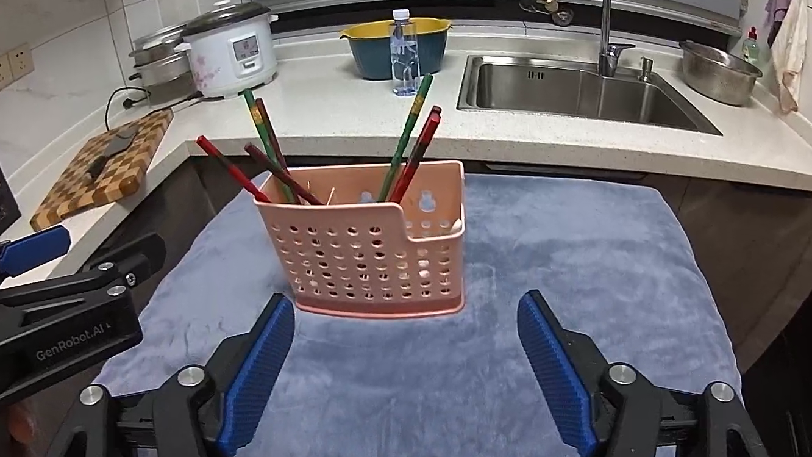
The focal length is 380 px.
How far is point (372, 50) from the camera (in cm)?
81.0
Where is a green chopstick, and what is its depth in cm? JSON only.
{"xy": [425, 83], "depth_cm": 32.3}
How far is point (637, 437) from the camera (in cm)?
5.7
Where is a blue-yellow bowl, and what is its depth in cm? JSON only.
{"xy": [367, 39], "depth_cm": 77.9}
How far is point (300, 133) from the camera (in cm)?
66.3
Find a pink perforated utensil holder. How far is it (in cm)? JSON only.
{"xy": [350, 257], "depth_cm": 33.6}
